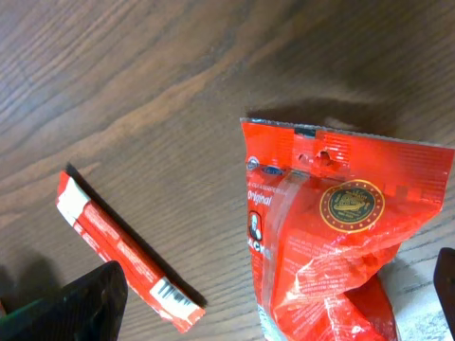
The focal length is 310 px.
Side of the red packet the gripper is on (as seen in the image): right
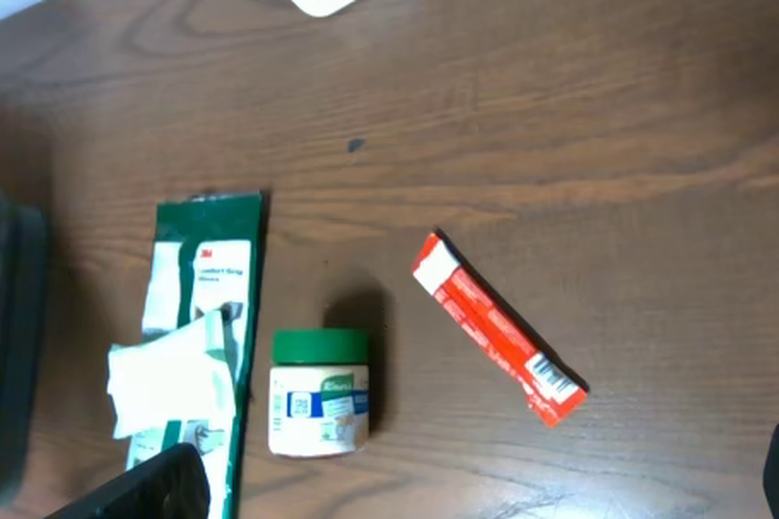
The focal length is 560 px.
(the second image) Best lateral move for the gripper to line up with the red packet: right.
